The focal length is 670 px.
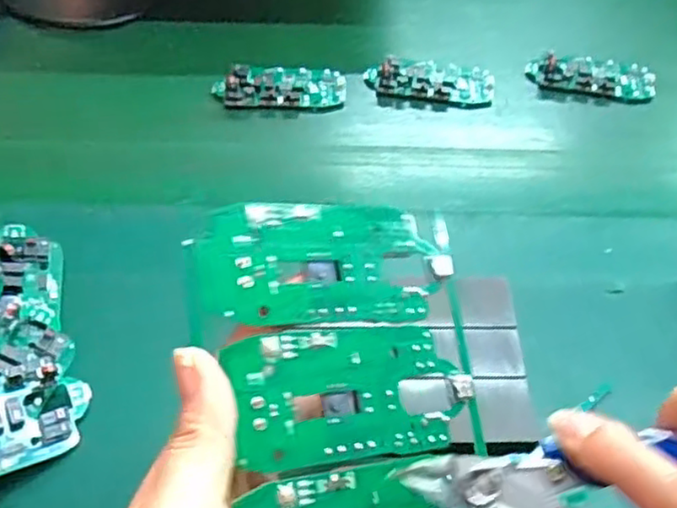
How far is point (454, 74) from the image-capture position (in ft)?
1.685

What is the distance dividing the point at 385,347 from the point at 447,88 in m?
0.304

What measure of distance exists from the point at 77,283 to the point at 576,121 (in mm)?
368

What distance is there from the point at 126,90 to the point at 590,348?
0.365 metres

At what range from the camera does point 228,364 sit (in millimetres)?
224

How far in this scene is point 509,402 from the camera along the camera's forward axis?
1.081 ft

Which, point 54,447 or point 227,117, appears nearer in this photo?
point 54,447

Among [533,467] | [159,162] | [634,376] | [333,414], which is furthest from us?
[159,162]

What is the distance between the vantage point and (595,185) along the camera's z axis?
0.449 meters

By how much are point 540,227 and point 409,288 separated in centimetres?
18.0

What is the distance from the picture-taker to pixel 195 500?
0.614 feet

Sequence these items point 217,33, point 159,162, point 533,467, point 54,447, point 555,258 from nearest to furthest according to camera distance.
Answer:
1. point 533,467
2. point 54,447
3. point 555,258
4. point 159,162
5. point 217,33

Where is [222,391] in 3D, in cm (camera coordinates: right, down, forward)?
(-3.5, 4.2, 20.5)

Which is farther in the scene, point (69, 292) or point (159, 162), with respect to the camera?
point (159, 162)

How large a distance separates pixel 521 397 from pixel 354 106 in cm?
25.5

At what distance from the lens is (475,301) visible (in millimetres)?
368

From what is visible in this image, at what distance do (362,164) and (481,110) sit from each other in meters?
0.110

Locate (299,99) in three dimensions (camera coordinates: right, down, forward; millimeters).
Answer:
(-28, -113, 493)

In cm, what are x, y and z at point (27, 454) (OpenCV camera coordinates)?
(-14.4, 9.3, 31.6)

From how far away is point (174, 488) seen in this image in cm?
18.6

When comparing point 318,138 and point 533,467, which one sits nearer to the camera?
point 533,467

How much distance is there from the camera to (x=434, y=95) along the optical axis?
49.8cm

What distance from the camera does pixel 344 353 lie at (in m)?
0.242
